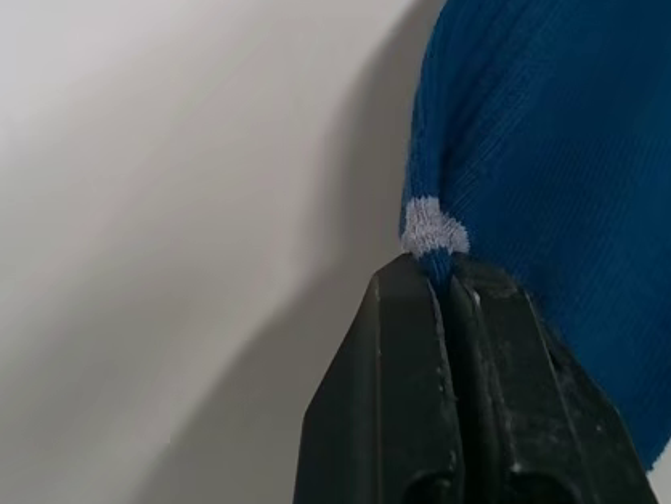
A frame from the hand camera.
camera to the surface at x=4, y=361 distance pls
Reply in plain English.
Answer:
About 9.5 cm.
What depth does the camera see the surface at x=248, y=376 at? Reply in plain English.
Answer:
10.3 cm or so.
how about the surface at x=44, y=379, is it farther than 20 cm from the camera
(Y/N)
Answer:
N
